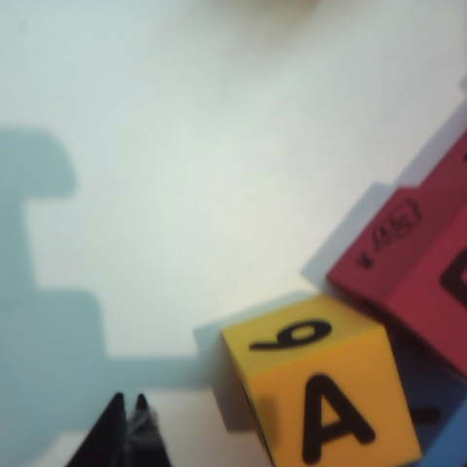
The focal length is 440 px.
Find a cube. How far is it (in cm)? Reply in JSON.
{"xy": [313, 360], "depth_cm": 14.7}
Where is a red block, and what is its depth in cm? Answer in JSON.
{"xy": [409, 265], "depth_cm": 15.0}
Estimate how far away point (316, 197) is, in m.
0.193
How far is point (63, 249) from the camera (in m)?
0.188
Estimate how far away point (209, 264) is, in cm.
19.3
